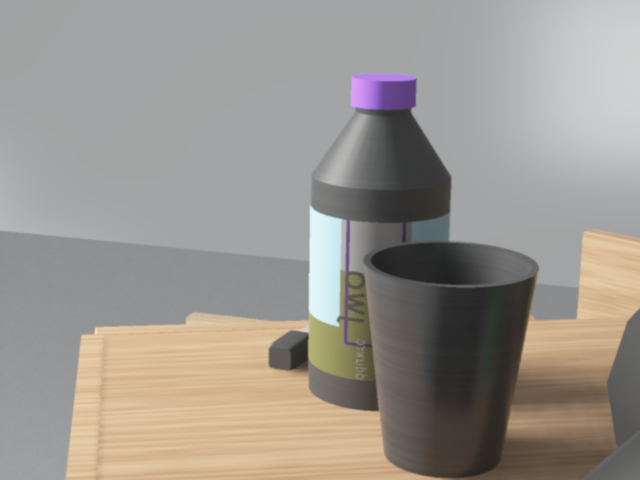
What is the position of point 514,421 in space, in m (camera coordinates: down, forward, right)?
(0.084, 0.554, 0.090)

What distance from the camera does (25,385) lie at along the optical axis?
157.72 inches

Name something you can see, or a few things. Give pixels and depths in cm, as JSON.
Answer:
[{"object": "plug", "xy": [289, 350], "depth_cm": 60.7}, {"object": "cup", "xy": [447, 351], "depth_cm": 47.4}]

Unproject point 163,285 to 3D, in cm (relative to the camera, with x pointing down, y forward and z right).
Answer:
(19.5, 516.3, -67.2)

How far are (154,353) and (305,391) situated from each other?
95 mm

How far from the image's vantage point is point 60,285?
513.8cm

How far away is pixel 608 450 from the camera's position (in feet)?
1.721

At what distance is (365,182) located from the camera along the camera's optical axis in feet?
1.769

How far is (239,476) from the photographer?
494mm

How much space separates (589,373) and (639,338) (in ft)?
0.771

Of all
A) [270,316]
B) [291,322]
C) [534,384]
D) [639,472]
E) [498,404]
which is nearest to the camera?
[639,472]

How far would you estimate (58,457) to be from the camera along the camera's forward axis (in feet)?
11.365

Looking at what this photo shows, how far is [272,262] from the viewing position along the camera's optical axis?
5.552 meters

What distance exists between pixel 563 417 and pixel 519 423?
0.91 inches

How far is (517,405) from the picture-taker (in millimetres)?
573

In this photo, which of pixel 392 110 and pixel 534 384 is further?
pixel 534 384

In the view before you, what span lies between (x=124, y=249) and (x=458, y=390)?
534.7cm

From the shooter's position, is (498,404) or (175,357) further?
(175,357)
